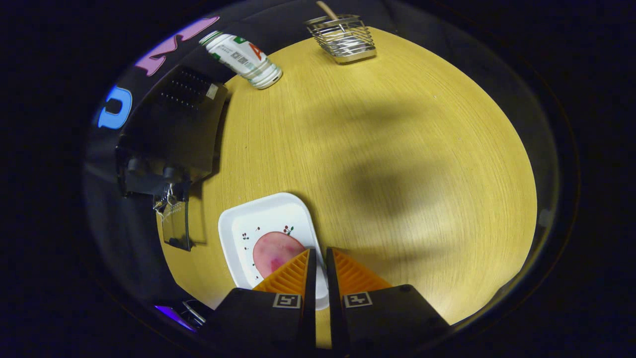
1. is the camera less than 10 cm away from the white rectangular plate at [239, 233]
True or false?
False.
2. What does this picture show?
A wide-angle view of a light wooden table with a white tray holding something pink near two gripper fingers, along with a wire basket, a white container and a black appliance-like object.
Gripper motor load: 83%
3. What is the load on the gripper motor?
The gripper motor load is 83%.
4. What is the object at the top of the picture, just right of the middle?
A metal wire basket
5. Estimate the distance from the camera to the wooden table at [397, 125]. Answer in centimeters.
The camera sees the wooden table at [397, 125] at a depth of 14.5 cm.
